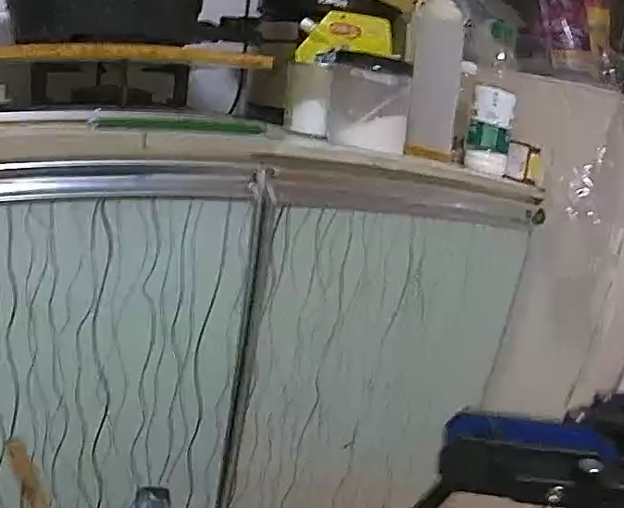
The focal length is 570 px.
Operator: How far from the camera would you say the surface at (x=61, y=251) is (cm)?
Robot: I'd say 49.6cm.
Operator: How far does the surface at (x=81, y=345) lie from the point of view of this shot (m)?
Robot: Around 0.531m.
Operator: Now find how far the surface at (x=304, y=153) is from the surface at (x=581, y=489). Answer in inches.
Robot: Looks like 19.2in.
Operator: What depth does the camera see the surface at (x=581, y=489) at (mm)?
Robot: Roughly 141mm from the viewpoint.
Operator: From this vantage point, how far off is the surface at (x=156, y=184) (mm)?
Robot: That's 524mm.
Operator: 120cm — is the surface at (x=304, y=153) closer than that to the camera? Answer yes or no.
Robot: yes
